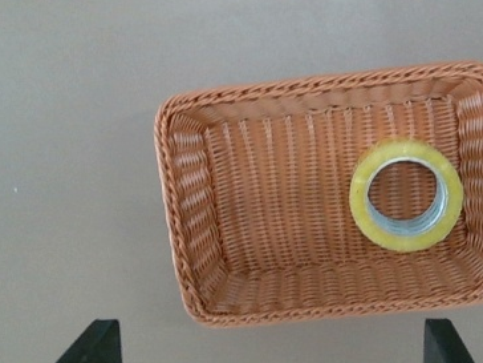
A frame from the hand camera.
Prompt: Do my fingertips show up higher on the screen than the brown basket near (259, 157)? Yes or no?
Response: no

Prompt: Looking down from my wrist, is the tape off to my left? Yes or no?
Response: no

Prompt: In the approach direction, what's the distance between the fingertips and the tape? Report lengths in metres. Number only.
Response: 0.352

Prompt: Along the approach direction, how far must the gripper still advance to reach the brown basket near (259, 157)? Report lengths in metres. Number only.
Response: 0.402

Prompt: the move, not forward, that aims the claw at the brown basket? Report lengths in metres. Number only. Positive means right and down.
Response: [-0.042, -0.004]

